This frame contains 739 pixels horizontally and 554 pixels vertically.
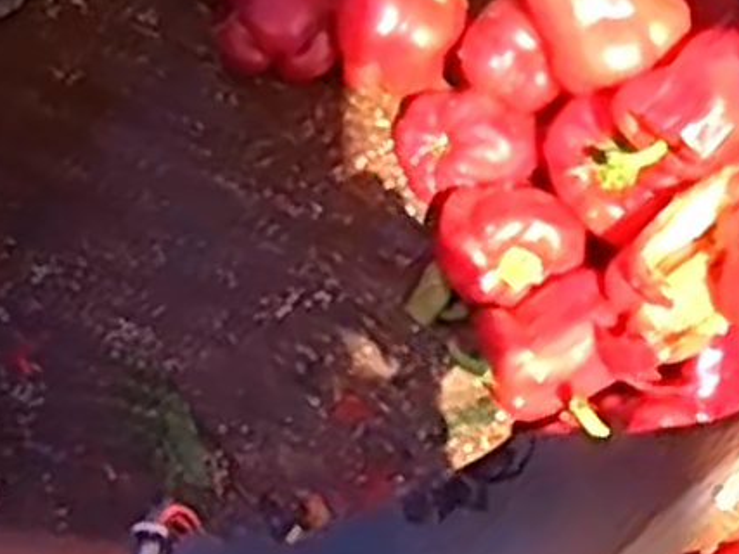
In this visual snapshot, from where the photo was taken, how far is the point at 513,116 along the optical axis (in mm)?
912

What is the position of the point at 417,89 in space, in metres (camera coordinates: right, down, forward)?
(0.034, -0.135, 0.970)

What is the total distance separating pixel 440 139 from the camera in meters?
0.931

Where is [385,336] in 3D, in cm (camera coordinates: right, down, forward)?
(1.0, 3.8, 90.2)

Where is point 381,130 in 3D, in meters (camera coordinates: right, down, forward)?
(0.009, -0.108, 0.992)

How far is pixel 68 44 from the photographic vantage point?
1.057 m

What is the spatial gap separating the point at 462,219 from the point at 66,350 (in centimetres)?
27.5

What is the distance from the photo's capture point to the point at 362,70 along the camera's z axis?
97.0 centimetres

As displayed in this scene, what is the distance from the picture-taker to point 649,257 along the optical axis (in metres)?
0.805

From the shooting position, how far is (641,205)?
33.01 inches

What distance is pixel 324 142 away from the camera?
985 millimetres

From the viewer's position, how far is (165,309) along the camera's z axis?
914mm

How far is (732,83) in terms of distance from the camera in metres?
0.776
